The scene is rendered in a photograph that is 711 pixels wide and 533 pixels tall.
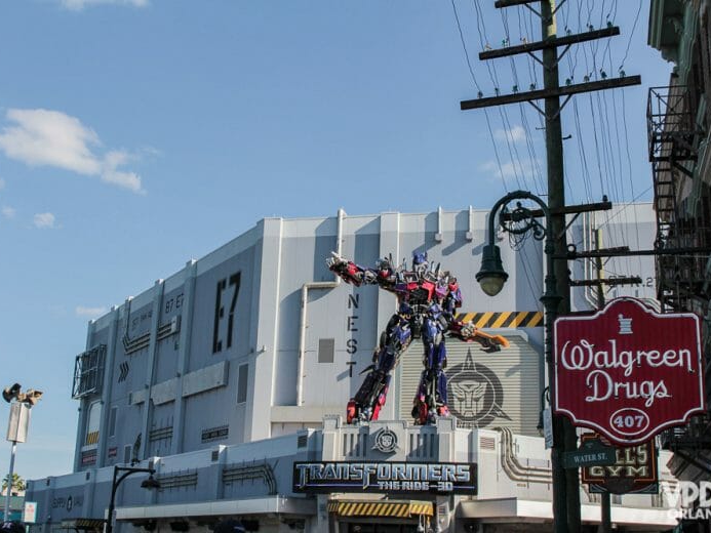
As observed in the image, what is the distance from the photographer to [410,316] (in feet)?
111

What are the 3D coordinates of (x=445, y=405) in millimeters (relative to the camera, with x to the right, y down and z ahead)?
(3145, 4844, 33325)

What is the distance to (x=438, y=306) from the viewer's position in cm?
3401

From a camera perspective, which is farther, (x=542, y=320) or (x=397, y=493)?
(x=542, y=320)

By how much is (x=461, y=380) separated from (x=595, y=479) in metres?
24.5

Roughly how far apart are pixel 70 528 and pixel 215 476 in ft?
53.0

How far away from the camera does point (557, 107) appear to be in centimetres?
1471

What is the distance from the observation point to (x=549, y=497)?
32.4 m

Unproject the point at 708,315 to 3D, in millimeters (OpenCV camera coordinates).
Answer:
(7474, 1032, 20278)

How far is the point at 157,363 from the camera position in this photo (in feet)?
185

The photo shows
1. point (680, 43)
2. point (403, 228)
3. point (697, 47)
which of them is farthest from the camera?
point (403, 228)

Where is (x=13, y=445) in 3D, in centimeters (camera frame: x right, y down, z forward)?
(-985, 516, 2753)

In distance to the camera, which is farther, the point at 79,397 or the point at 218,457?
the point at 79,397

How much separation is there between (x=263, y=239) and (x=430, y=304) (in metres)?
16.0

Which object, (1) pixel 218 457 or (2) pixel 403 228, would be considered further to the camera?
(2) pixel 403 228

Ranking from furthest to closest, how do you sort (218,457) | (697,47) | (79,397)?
(79,397) → (218,457) → (697,47)

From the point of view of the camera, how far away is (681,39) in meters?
23.2

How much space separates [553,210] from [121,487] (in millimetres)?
39214

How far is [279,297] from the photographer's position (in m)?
47.0

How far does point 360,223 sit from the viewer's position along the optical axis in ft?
154

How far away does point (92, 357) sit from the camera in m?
65.9

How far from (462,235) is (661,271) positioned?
24.5 metres

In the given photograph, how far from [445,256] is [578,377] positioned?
33.6 metres
